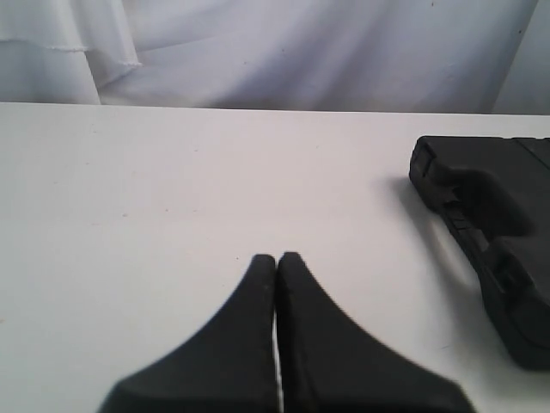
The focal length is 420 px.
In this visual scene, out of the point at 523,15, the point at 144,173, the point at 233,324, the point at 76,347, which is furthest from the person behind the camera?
the point at 523,15

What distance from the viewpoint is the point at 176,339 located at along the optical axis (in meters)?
0.321

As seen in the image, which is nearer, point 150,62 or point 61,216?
point 61,216

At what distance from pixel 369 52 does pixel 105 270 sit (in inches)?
25.80

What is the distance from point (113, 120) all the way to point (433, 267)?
50.3 centimetres

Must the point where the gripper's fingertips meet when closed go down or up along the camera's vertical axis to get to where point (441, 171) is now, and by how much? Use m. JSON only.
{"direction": "up", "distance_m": 0.048}

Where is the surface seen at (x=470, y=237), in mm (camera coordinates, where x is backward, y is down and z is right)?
(-366, 43, 169)

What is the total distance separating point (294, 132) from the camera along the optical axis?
629 millimetres

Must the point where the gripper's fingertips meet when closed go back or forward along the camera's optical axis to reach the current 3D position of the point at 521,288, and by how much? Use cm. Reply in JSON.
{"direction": "forward", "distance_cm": 17.7}

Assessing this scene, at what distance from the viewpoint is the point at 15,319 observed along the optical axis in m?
0.335

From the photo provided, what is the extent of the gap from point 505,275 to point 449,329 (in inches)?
2.37

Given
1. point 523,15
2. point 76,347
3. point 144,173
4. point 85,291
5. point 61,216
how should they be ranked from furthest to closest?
point 523,15 → point 144,173 → point 61,216 → point 85,291 → point 76,347

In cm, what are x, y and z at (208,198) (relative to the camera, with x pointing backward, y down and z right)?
(-47.8, 1.2, -7.4)

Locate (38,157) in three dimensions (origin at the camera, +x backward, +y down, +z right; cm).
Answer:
(-54.8, -3.8, -30.2)

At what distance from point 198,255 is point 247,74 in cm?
51.7

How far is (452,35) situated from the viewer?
0.819 metres

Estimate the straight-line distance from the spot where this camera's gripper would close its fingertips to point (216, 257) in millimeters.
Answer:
285

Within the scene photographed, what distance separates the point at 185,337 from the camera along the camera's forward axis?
0.323 metres

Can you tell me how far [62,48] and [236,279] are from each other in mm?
603

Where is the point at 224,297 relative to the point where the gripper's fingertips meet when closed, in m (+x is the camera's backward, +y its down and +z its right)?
(-0.236, 0.060, -0.043)

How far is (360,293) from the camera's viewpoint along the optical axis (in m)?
0.362

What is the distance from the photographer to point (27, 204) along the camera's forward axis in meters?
0.463

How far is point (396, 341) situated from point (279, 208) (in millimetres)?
190

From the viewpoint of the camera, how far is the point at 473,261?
1.180 feet

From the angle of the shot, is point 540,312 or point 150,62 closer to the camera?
point 540,312

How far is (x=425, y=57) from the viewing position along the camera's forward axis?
2.753ft

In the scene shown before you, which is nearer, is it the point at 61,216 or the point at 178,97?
the point at 61,216
